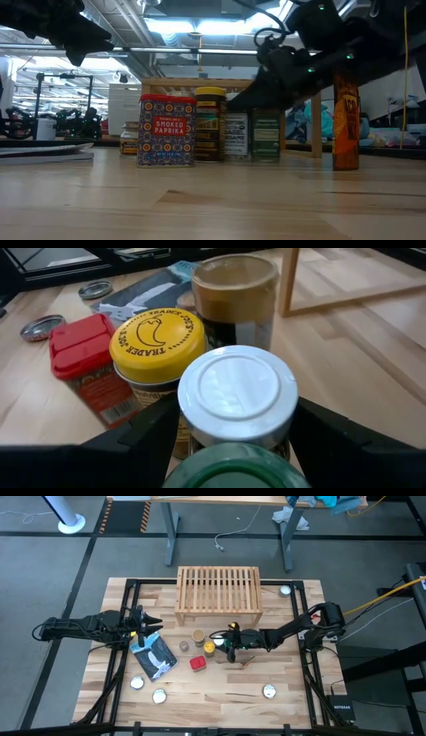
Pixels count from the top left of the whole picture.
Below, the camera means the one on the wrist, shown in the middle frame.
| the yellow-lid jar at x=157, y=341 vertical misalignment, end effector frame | Up 1.1 in. |
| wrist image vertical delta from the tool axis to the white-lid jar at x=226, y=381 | Up 0.9 in. |
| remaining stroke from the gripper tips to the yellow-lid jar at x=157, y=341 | 0.6 in. |
